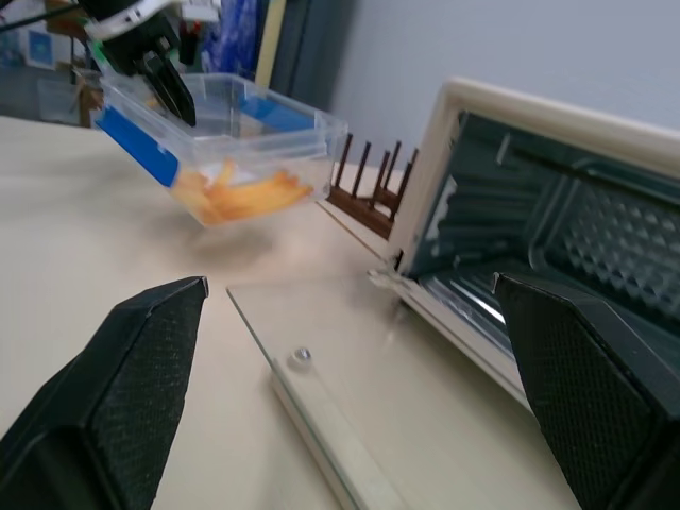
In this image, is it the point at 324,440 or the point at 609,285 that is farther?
the point at 609,285

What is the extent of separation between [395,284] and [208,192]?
15.6 cm

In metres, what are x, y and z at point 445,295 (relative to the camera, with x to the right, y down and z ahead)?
(0.088, 0.033, 0.332)

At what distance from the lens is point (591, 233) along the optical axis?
406 mm

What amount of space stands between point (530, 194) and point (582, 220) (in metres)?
0.060

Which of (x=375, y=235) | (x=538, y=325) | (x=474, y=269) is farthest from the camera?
(x=375, y=235)

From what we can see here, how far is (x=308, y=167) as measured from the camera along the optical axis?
35.2 centimetres

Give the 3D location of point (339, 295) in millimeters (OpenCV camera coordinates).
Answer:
(5, 35, 355)

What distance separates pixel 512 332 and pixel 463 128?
24.2cm

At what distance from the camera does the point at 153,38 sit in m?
0.358

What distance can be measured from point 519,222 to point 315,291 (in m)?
0.217

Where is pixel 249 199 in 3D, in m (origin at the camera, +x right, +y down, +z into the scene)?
(-0.066, -0.043, 0.325)

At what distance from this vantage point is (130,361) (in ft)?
0.211

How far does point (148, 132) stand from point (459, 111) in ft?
0.743

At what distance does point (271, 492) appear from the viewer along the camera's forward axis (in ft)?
0.613

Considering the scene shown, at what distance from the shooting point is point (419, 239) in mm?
336

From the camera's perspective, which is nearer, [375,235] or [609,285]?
[609,285]

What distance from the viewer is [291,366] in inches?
9.44

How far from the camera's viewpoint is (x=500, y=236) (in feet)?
1.318

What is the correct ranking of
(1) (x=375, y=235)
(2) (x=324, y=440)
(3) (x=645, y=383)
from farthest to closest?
(1) (x=375, y=235), (2) (x=324, y=440), (3) (x=645, y=383)

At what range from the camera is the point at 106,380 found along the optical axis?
0.059 metres

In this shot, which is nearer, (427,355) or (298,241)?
(427,355)

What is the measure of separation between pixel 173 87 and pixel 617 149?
0.345 m
